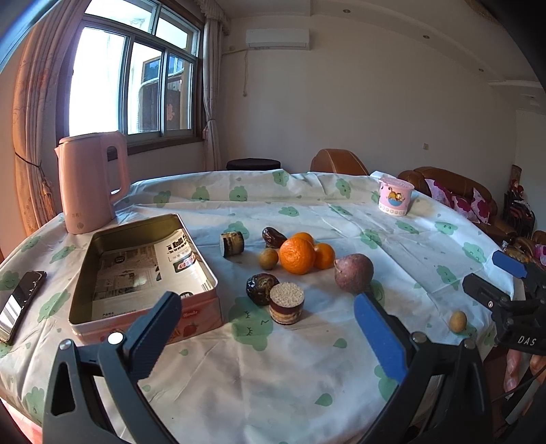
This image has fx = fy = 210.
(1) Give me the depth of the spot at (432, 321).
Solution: approx. 17.2 centimeters
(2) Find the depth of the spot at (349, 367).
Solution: approx. 14.2 centimeters
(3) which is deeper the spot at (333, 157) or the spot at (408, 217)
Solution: the spot at (333, 157)
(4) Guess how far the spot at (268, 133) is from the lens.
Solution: approx. 238.8 centimeters
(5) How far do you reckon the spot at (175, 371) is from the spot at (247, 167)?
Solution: approx. 206.7 centimeters
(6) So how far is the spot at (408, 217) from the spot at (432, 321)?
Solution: approx. 38.1 centimeters
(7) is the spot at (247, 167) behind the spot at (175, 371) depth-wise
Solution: yes
